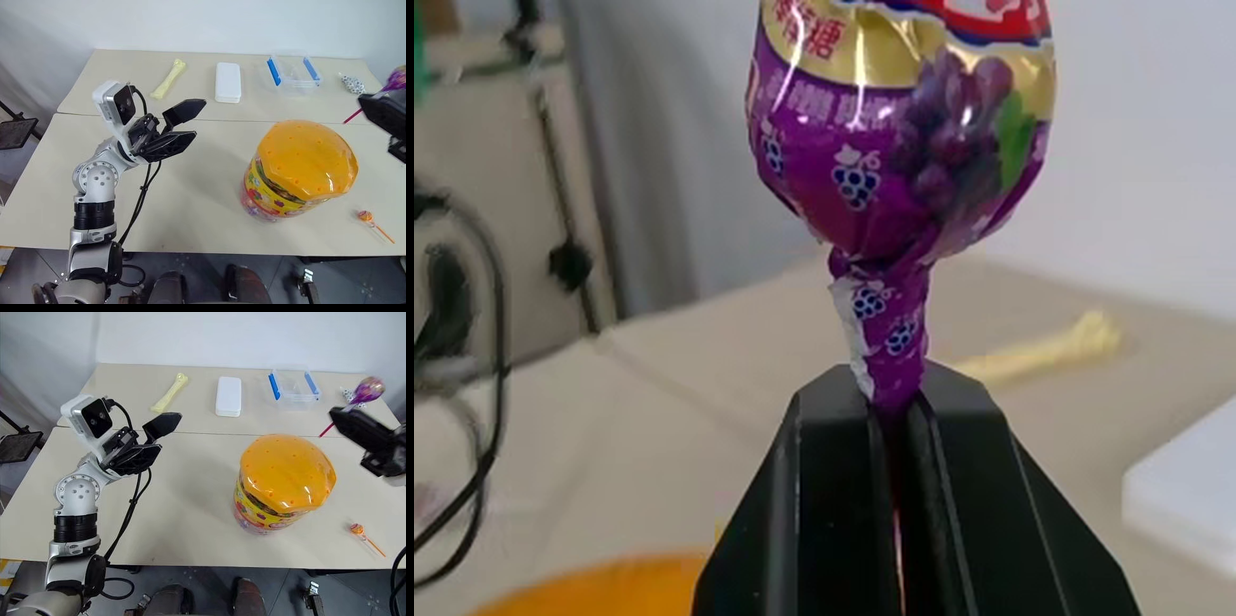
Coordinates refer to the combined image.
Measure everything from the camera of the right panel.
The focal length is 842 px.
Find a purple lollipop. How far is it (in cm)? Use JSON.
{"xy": [904, 100], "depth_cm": 6.9}
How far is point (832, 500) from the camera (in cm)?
6.8
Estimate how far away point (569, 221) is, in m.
1.094
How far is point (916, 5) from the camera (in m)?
0.072
